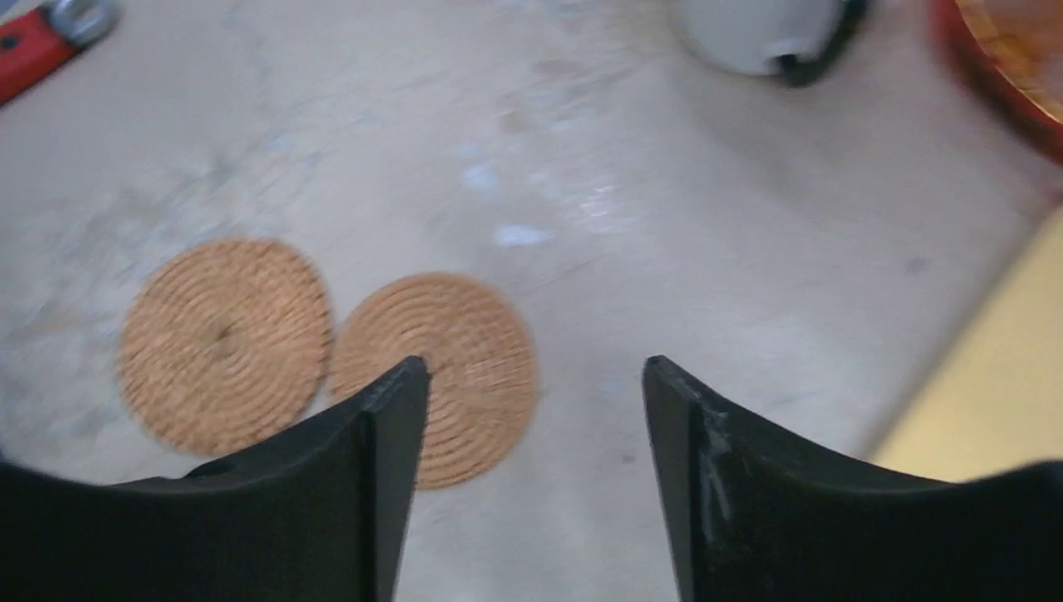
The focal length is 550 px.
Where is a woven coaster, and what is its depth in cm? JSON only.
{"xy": [227, 332], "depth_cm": 26.5}
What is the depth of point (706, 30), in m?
0.289
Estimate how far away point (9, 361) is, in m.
0.271
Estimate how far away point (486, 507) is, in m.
0.242
